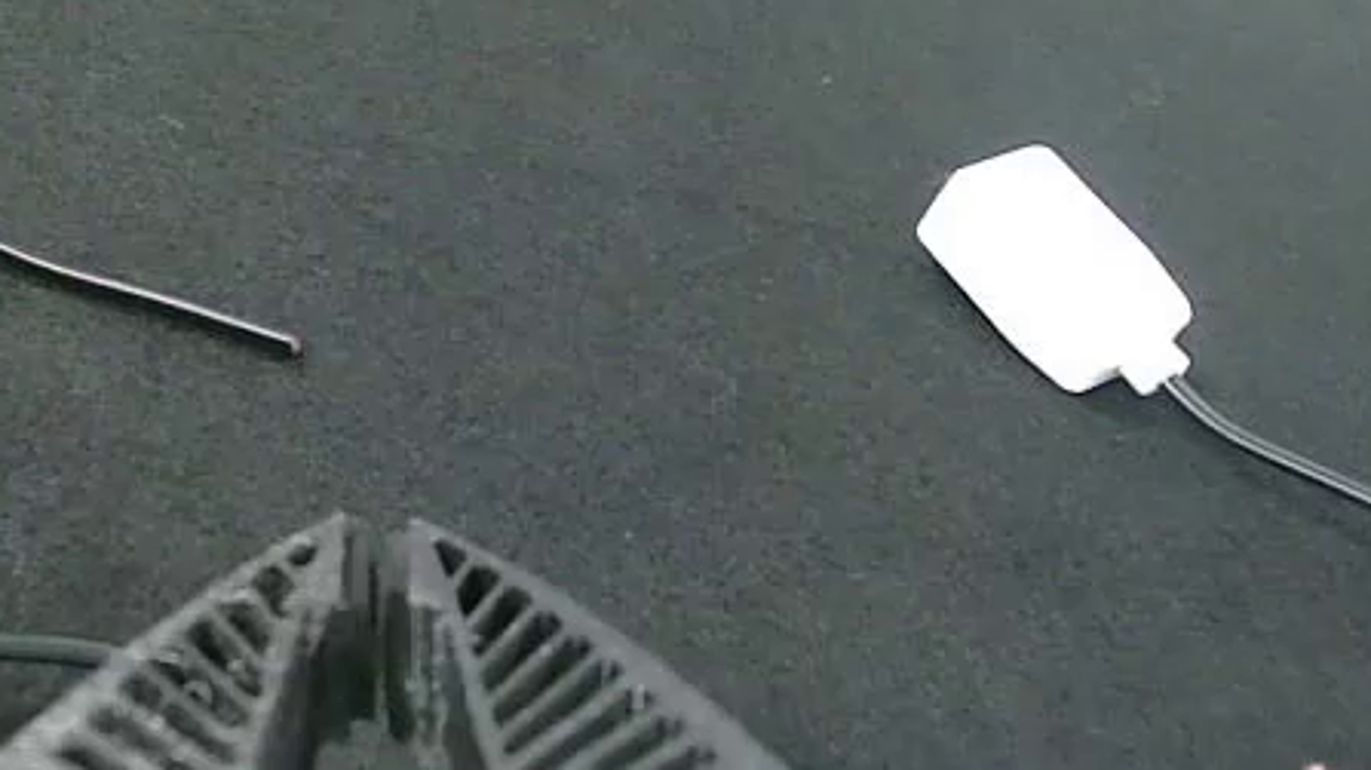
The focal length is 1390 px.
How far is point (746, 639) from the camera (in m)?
0.22
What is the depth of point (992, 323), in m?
0.28
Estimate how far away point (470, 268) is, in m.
0.28
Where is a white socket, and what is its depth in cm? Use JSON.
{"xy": [1056, 271], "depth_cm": 27.2}
